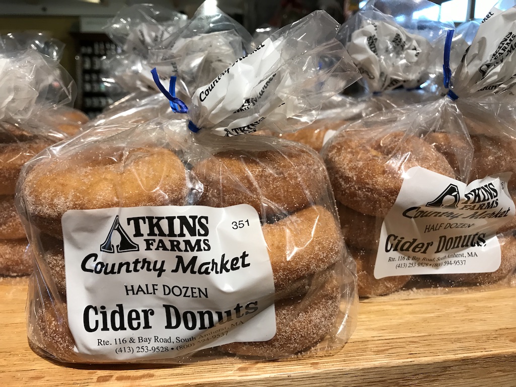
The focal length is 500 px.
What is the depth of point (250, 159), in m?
0.280
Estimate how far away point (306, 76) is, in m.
0.274
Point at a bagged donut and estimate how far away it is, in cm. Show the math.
Position in the image: (197, 223)
Edge pixels: (34, 346), (356, 78)
Span in the image = sqrt((356 - 34)^2 + (346 - 78)^2) = 419 px
True span: about 21.9 cm
Depth = focal length * true span / span in the image = 500 * 21.9 / 419 = 26.1 cm
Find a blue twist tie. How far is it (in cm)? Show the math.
Position in the image: (447, 64)
Edge pixels: (448, 29), (450, 97)
Span in the image = sqrt((450 - 448)^2 + (97 - 29)^2) = 68 px
True span: about 4.2 cm
Depth = focal length * true span / span in the image = 500 * 4.2 / 68 = 30.9 cm
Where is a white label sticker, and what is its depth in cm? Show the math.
Position in the image: (166, 280)
Edge pixels: (67, 282), (273, 279)
Span in the image = sqrt((273 - 67)^2 + (282 - 279)^2) = 206 px
True span: about 10.4 cm
Depth = focal length * true span / span in the image = 500 * 10.4 / 206 = 25.2 cm
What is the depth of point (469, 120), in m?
0.329
